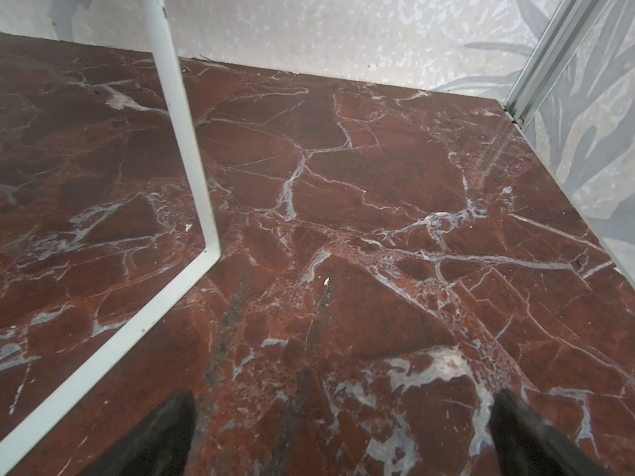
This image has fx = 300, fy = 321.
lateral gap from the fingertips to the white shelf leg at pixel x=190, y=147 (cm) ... left 6.6
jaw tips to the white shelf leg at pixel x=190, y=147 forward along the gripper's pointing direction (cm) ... 7.8
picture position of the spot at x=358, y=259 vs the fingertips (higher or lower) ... higher
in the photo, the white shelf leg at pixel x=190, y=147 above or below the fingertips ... above
